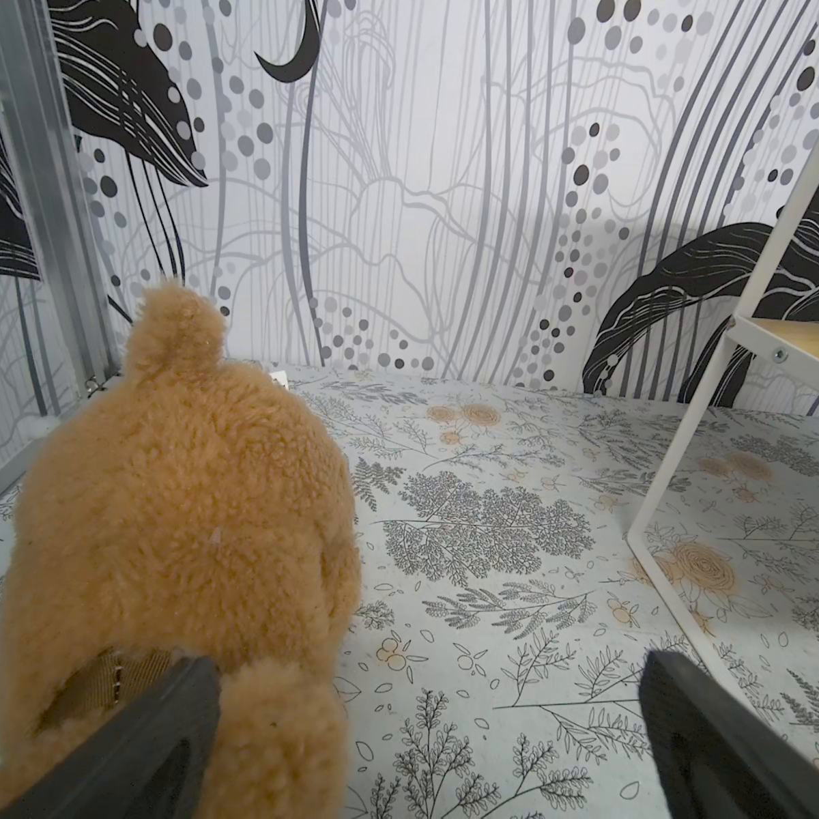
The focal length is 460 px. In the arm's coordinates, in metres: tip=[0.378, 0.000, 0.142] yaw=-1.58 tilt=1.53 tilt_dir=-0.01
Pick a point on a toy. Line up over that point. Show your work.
Toy: pixel (184, 516)
Spot straight below the gripper: below the picture
Error right in the picture: about -0.075 m
Error up in the picture: about 0.055 m
Picture right, in the arm's axes = (cos(yaw), sin(yaw)) = (cos(-1.58), sin(-1.58)) = (-0.009, -1.000)
Picture up, in the arm's axes = (-sin(yaw), cos(yaw)) = (1.000, -0.009)
Move = error right * picture right + error up * picture up = -0.075 * (-0.009, -1.000) + 0.055 * (1.000, -0.009) = (0.056, 0.075) m
Target = tip + move = (0.378, 0.000) + (0.056, 0.075) = (0.434, 0.075) m
Distance to move = sqrt(0.056^2 + 0.075^2) = 0.094 m
Already lined up (within 0.02 m)? 0.094 >= 0.02, so no
